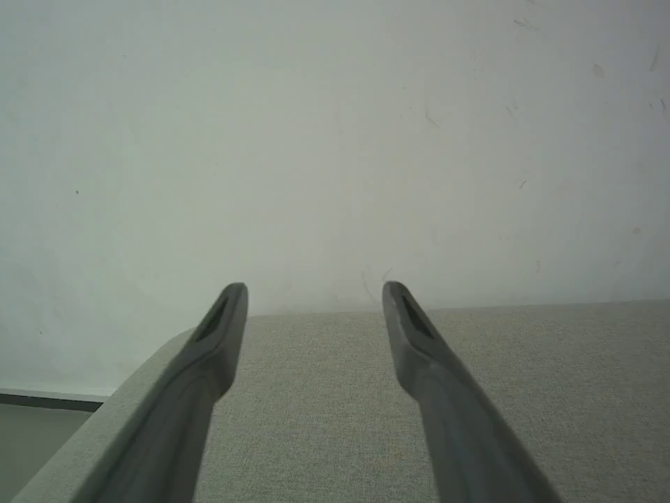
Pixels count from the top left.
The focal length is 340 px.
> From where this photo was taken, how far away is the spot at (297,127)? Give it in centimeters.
The spot at (297,127) sits about 48.5 cm away.
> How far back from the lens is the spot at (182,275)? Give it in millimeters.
Its depth is about 630 mm.
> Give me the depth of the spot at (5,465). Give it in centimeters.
Roughly 77.5 cm from the viewpoint.
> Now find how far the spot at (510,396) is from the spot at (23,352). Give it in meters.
It's about 1.063 m.
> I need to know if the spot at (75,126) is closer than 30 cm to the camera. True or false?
False
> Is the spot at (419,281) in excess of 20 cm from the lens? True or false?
True
